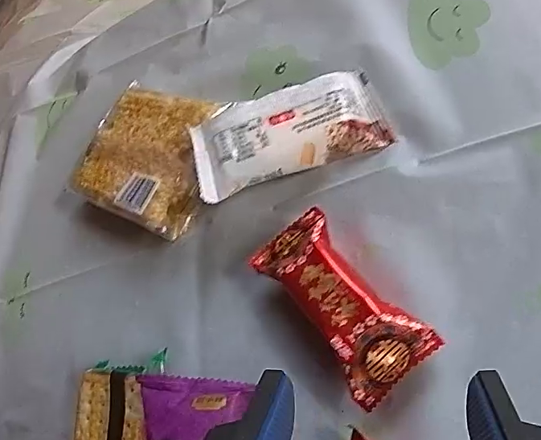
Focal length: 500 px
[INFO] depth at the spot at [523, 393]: 14 centimeters.
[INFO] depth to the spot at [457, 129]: 20 centimeters.
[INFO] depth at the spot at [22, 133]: 38 centimeters.
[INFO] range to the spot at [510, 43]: 20 centimeters.
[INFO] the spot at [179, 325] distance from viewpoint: 23 centimeters.
